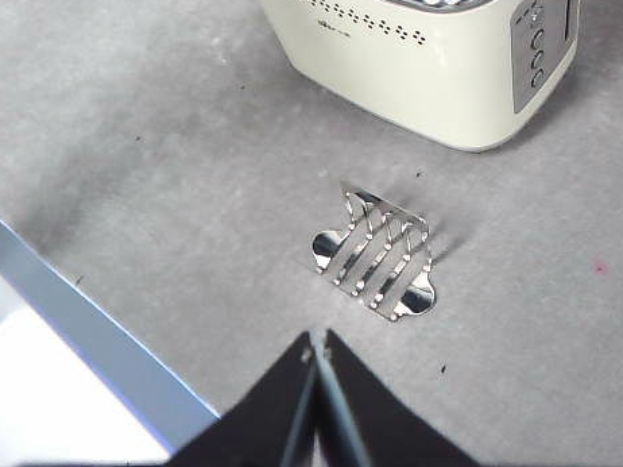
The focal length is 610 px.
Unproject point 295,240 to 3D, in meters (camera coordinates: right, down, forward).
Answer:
(-0.013, 0.006, 0.521)

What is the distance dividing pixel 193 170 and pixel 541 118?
317mm

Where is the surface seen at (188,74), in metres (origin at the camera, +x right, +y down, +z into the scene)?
(-0.131, -0.168, 0.645)

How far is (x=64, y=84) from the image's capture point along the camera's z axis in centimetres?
69.8

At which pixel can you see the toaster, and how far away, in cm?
(416, 2), 36.0 cm

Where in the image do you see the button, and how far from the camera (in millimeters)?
(537, 39), 405 millimeters

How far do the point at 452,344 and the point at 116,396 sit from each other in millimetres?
280

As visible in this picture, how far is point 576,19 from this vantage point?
441 mm

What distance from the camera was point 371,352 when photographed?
0.460 m

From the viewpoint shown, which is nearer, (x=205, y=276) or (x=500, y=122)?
(x=500, y=122)

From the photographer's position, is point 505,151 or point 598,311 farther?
point 505,151

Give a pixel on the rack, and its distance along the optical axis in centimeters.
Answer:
(378, 261), 48.9 centimeters

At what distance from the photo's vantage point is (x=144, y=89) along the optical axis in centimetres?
65.5

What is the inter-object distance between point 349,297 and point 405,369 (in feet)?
0.236

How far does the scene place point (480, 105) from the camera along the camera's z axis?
16.94 inches

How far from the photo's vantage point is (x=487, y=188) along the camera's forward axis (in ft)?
1.597

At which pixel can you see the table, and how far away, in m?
(119, 150), 0.628 m

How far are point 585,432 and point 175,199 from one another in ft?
1.287

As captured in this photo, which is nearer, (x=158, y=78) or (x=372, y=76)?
(x=372, y=76)

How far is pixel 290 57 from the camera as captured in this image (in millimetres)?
556

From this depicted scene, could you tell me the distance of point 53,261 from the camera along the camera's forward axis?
591 mm
